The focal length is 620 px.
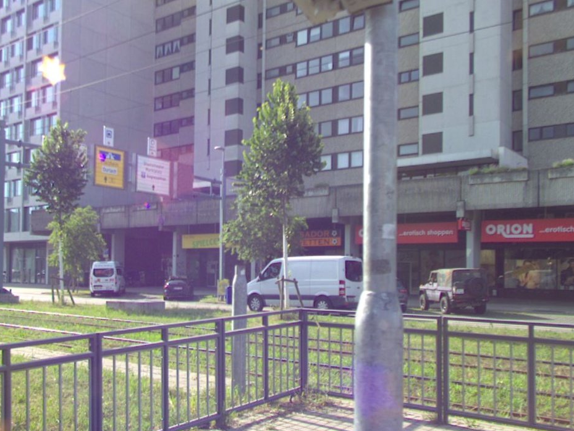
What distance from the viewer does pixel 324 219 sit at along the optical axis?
124 feet

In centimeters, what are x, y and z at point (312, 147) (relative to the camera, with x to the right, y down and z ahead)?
(67, -192, 1853)

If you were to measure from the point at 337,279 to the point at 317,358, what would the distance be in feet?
45.1

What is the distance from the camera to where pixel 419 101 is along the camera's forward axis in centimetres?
214

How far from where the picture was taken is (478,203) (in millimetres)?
33247

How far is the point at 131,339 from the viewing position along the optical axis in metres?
12.7

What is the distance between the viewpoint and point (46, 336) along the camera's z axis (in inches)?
512

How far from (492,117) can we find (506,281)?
11.1 metres

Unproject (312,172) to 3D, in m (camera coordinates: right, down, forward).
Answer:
(0.69, -1.21, 18.61)

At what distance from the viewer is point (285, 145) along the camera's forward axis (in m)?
18.2

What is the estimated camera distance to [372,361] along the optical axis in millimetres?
10540

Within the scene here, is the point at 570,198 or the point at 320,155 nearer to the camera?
the point at 320,155

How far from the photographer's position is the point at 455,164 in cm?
4097

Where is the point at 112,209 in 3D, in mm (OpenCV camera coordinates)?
(-14132, -454, 48649)

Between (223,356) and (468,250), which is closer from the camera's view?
(223,356)

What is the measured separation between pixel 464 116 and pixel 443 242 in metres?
12.7

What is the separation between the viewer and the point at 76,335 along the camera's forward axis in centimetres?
1329

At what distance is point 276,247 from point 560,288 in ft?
55.7

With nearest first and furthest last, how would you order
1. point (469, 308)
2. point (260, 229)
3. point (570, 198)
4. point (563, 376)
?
point (563, 376)
point (469, 308)
point (570, 198)
point (260, 229)

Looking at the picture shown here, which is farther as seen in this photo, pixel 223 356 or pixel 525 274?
pixel 525 274

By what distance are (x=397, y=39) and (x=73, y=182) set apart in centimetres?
2248

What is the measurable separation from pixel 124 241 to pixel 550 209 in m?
32.9

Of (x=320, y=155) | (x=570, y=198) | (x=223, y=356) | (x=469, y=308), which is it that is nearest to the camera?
(x=223, y=356)
